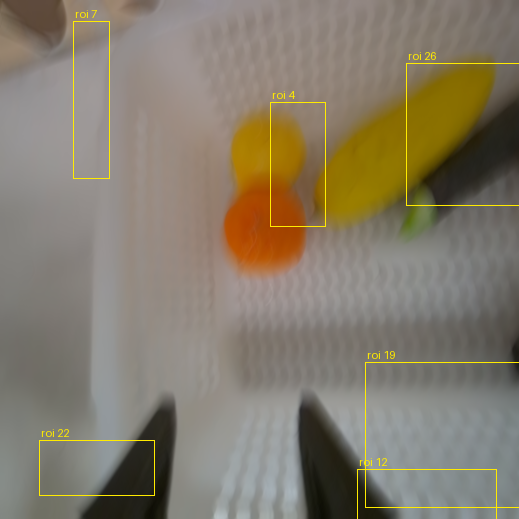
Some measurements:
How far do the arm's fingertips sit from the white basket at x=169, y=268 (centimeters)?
10.7
